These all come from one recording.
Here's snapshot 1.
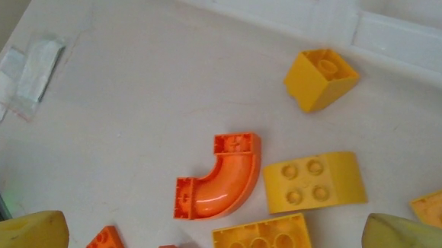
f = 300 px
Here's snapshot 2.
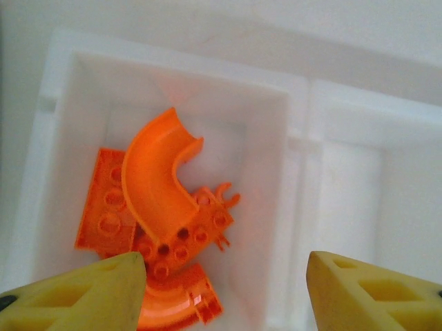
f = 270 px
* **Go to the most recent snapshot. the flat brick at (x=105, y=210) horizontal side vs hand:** left
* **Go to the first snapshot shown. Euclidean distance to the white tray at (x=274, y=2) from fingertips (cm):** 17.0
